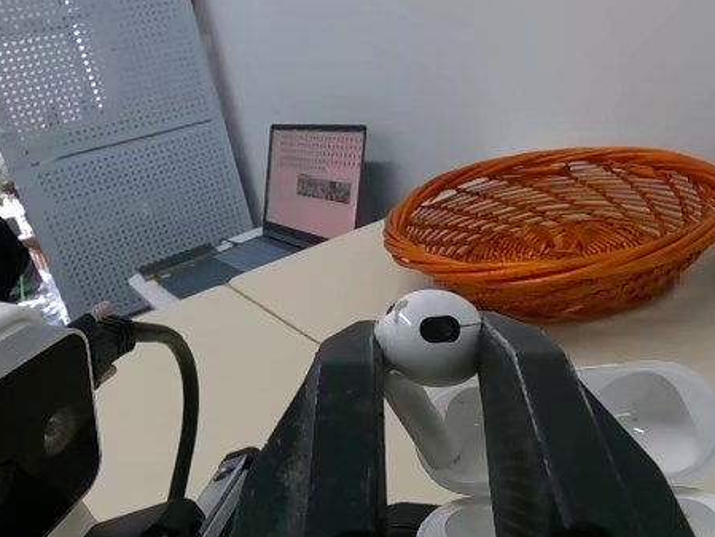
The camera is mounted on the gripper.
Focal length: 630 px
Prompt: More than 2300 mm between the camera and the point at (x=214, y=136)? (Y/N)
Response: N

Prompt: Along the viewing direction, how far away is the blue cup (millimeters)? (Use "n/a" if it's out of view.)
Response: n/a

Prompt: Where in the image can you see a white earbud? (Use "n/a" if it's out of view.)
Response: (x=430, y=340)

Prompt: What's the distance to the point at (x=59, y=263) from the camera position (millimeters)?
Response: 1395

